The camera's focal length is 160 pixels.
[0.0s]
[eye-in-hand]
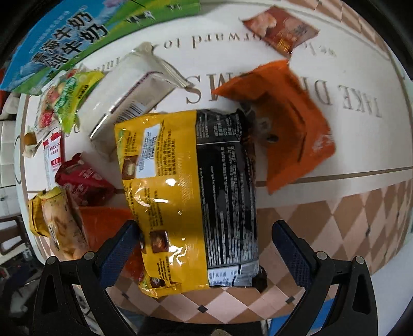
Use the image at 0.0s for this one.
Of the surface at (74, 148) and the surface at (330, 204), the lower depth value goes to the surface at (330, 204).
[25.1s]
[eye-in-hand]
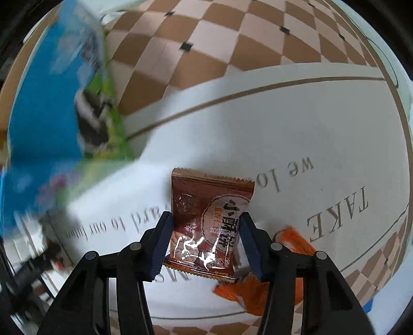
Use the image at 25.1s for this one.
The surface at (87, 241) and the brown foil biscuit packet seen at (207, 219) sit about 173 millimetres from each other.
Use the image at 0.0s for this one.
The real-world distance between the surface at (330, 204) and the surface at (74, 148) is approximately 437 millimetres.
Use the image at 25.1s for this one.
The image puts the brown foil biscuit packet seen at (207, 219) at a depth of 102 millimetres.
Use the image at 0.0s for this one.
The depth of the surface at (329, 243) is 175 millimetres.
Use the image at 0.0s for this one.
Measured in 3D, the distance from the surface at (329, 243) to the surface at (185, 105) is 294 millimetres.
